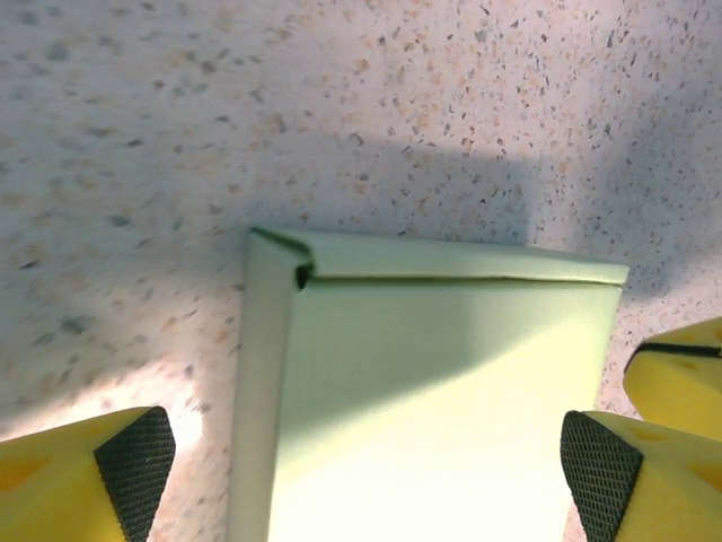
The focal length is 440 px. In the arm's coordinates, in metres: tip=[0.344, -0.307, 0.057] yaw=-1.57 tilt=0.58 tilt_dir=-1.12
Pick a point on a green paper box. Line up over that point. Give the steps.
Green paper box: at (412, 372)
Where the gripper would land: (360, 425)
Error right in the picture ≈ 0.013 m
Error up in the picture ≈ 0.010 m
Picture right, in the arm's axes = (cos(yaw), sin(yaw)) = (cos(-1.57), sin(-1.57)) = (0.001, -1.000)
Picture up, in the arm's axes = (-sin(yaw), cos(yaw)) = (1.000, 0.001)
Move = error right · picture right + error up · picture up = 0.013 · (0.001, -1.000) + 0.010 · (1.000, 0.001) = (0.010, -0.013) m
Target = tip + move = (0.344, -0.307) + (0.010, -0.013) = (0.354, -0.320) m
Distance to move = √(0.010² + (-0.013)²) = 0.016 m
Lined up before the move (within 0.02 m)? 0.016 < 0.02, so yes
